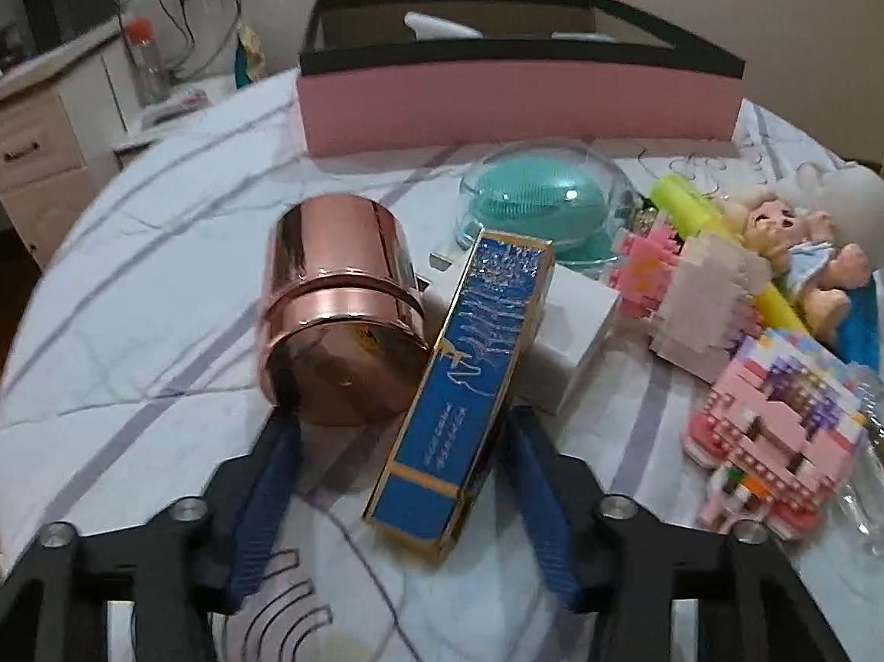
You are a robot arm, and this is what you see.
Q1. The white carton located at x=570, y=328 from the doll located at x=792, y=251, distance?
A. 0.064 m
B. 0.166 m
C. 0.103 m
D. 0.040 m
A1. C. 0.103 m

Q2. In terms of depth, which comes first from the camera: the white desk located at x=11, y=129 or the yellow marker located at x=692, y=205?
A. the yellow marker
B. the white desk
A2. A. the yellow marker

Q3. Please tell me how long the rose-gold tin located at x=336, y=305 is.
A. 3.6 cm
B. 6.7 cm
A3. B. 6.7 cm

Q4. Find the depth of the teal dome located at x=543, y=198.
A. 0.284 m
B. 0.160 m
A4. B. 0.160 m

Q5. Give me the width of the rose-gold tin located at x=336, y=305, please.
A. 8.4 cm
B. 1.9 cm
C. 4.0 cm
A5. C. 4.0 cm

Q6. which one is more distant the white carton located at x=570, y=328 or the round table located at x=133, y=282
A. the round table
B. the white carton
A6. A. the round table

